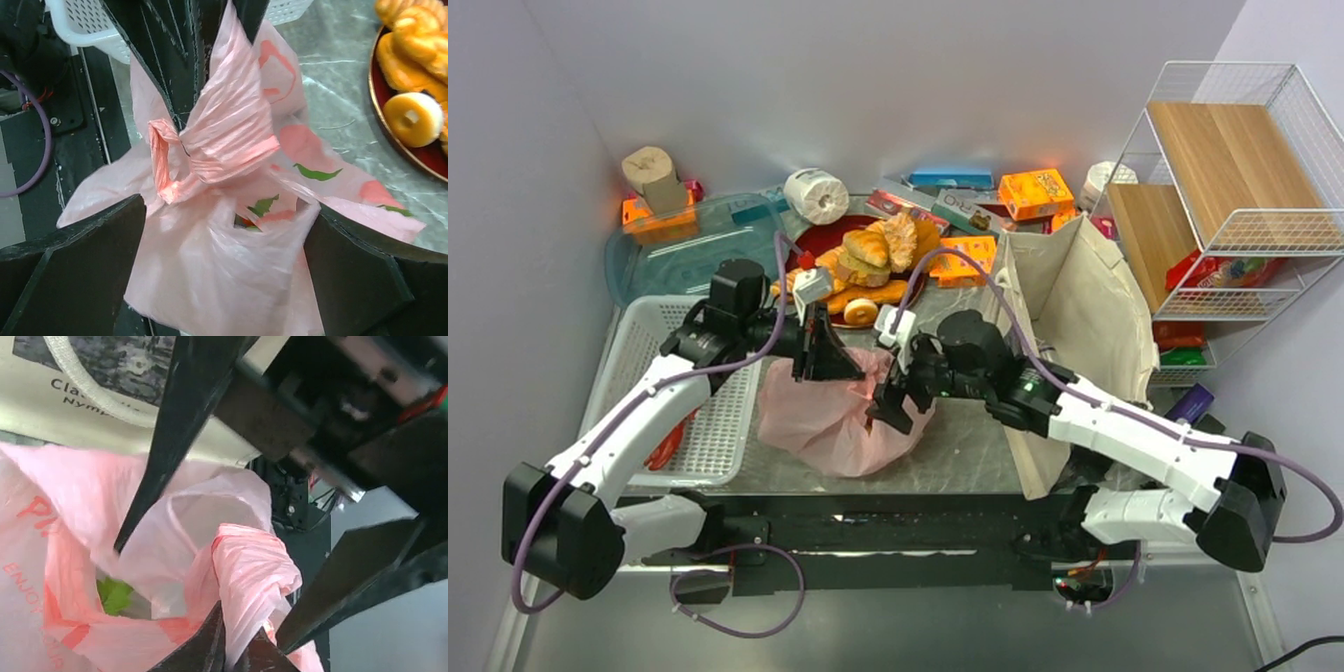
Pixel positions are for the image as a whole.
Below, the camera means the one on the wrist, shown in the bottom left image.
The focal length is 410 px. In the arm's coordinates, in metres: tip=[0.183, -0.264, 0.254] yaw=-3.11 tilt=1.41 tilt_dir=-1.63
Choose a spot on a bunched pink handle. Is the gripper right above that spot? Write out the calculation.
Bunched pink handle: pixel (247, 574)
Spot straight below the gripper: (238, 613)
Error right in the image ≈ -0.016 m (measured in the arm's xy plane; from this camera angle, the point appears right of the landing spot)
Error up in the image ≈ -0.004 m
Image right, in the arm's axes = (cos(yaw), sin(yaw)) = (cos(-3.11), sin(-3.11)) = (-1.000, -0.032)
Image up, in the arm's axes = (-sin(yaw), cos(yaw)) = (0.032, -1.000)
Move = error right × image right + error up × image up = -0.016 × (-1.000, -0.032) + (-0.004) × (0.032, -1.000) = (0.016, 0.005) m
Goal = tip + move = (0.183, -0.264) + (0.016, 0.005) = (0.199, -0.259) m
Length of the move = √(0.016² + 0.005²) = 0.017 m
Lined up (within 0.02 m)? 0.017 < 0.02, so yes
